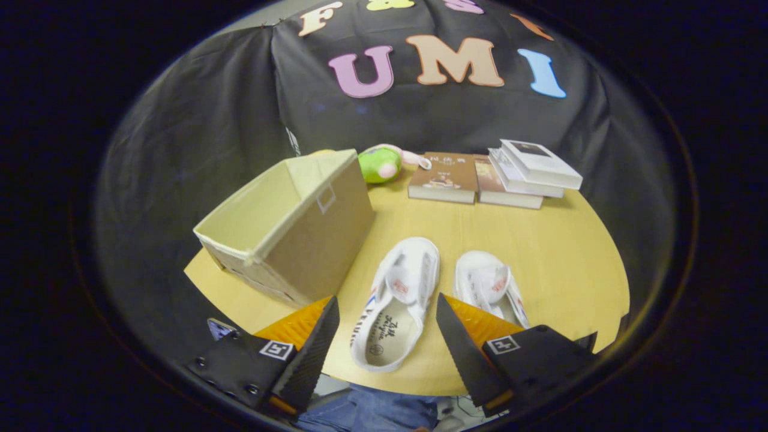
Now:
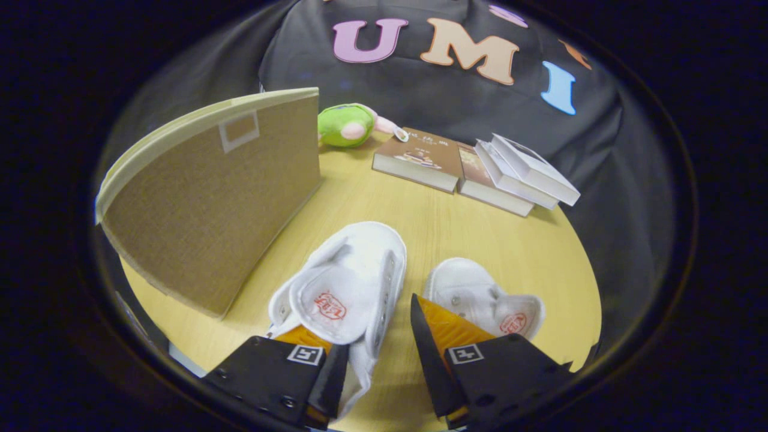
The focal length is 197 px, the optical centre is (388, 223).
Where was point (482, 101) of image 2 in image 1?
[483, 109]
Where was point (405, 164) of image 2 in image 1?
[432, 190]
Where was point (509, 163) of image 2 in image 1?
[516, 166]
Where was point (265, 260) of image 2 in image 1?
[351, 272]
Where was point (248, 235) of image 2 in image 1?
[340, 257]
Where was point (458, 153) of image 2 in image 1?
[474, 167]
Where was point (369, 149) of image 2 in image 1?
[403, 180]
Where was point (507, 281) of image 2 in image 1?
[522, 264]
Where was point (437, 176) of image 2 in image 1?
[458, 193]
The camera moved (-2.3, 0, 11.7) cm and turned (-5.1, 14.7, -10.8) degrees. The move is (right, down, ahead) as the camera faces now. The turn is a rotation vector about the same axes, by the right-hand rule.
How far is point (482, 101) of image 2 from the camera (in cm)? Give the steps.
In image 1: (483, 109)
Lens distortion: too large to triangulate
Depth: about 54.1 cm
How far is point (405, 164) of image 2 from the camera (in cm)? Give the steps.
In image 1: (432, 190)
Lens distortion: too large to triangulate
Depth: about 33.7 cm
